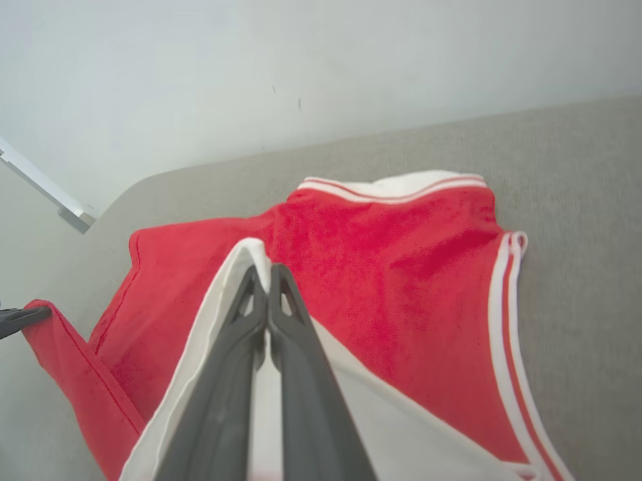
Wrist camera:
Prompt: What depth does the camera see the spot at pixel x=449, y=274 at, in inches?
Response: 8.6 in

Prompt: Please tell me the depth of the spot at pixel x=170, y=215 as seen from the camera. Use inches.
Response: 18.2 in

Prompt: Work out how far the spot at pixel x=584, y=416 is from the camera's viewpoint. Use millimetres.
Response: 151 mm

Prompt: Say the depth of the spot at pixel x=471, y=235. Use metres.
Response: 0.223 m

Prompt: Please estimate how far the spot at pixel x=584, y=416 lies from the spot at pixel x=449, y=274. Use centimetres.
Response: 9.6 cm

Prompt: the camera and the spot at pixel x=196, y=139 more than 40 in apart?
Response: no

